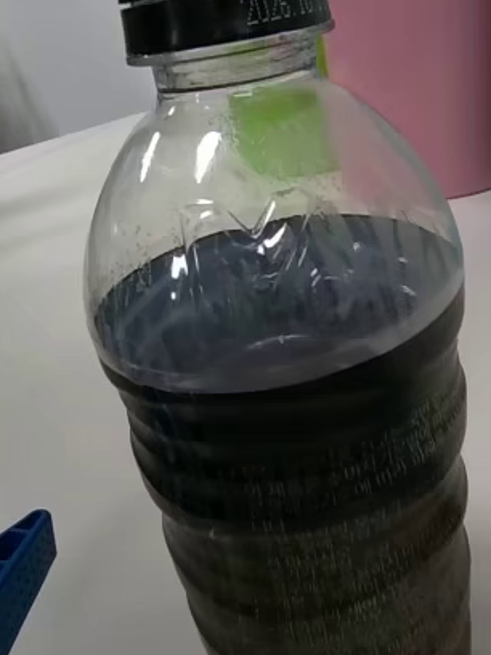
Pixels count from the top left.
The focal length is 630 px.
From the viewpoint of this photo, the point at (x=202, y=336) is 9 cm away.
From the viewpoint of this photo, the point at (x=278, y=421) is 9 cm away.
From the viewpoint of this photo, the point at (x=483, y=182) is 47 cm away.
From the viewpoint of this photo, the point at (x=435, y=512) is 11 cm away.
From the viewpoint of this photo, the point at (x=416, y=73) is 43 cm away.
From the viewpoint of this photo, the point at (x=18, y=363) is 37 cm away.
